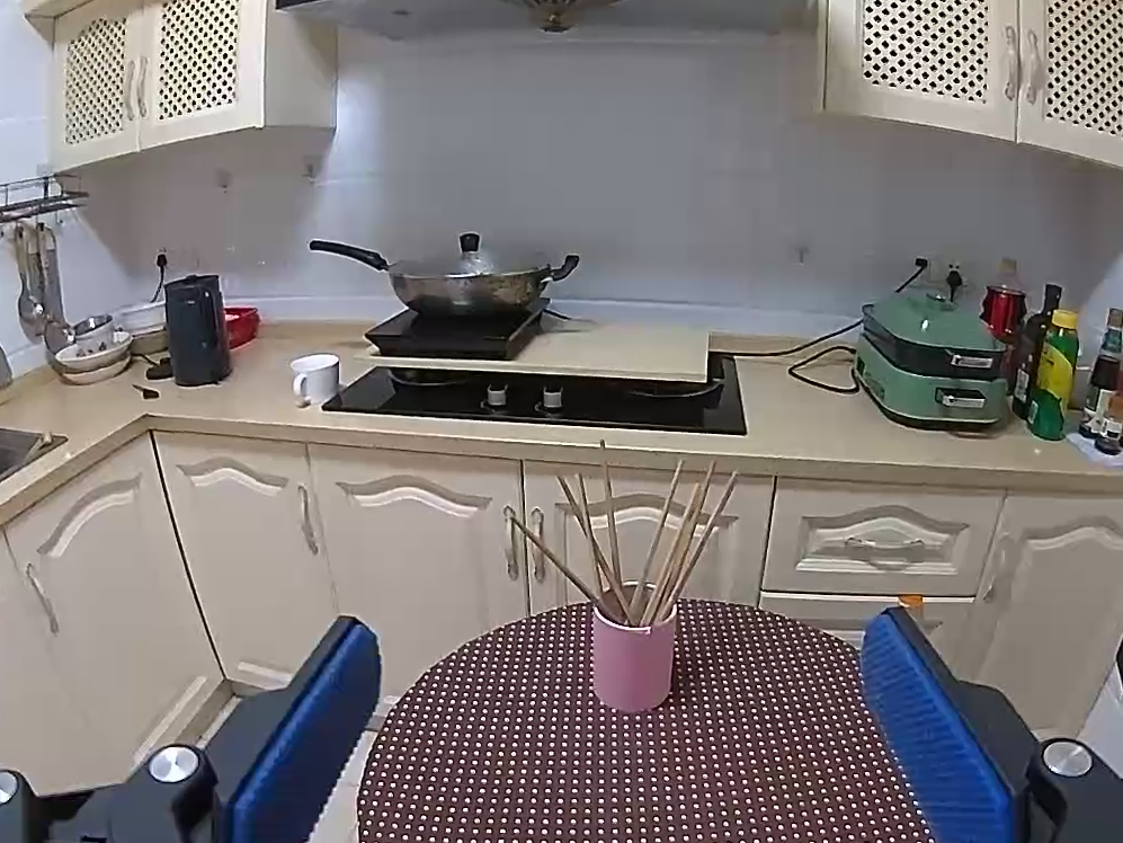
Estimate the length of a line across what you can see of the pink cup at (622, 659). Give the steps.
Actual span ≈ 7.8 cm
Endpoints: (591, 659), (673, 659)
Apparent span = 673 − 591 = 82 px
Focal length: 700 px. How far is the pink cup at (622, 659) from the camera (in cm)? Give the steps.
Distance = focal length × actual span ÷ apparent span = 700 × 7.8 ÷ 82 = 66.6 cm
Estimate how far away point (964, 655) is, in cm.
114.3
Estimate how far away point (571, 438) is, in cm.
106.8
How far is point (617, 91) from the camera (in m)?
1.374
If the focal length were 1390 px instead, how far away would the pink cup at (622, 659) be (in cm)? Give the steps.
Distance = focal length × actual span ÷ apparent span = 1390 × 7.8 ÷ 82 = 132.2 cm
